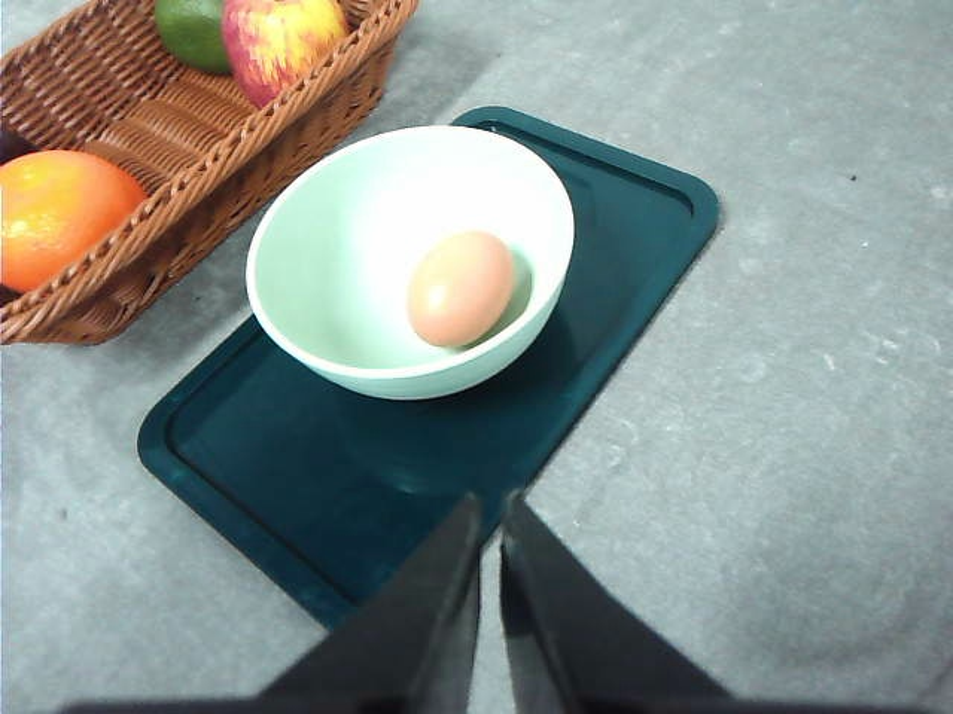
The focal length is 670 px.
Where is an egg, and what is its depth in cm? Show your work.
Pixel: (459, 287)
Endpoints: (432, 344), (488, 234)
Size in the image = sqrt((488 - 432)^2 + (344 - 234)^2) = 123 px
Physical size: about 5.3 cm
Distance = focal length * physical size / size in the image = 670 * 5.3 / 123 = 28.9 cm
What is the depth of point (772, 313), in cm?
30.3
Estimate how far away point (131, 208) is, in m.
0.325
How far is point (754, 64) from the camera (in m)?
0.394
